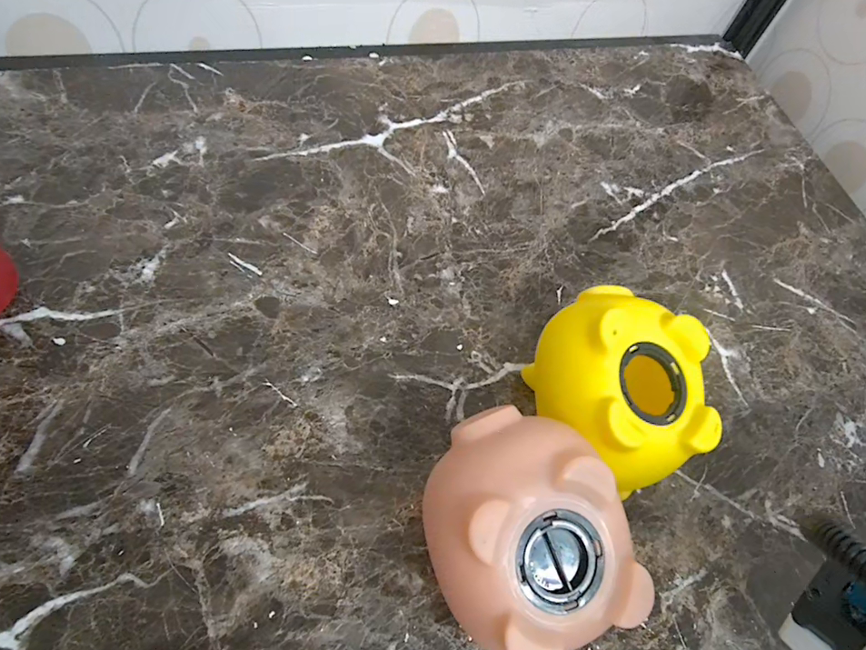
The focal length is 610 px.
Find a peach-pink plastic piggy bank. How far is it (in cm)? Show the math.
Pixel: (535, 544)
Endpoints: (435, 569), (621, 502)
Span in the image = sqrt((621 - 435)^2 + (569 - 502)^2) = 198 px
Actual span: about 9.5 cm
Depth = focal length * actual span / span in the image = 610 * 9.5 / 198 = 29.3 cm
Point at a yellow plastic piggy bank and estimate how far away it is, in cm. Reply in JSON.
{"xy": [622, 383], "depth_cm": 34.2}
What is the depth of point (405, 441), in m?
0.39
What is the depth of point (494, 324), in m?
0.45
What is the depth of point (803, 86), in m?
0.75
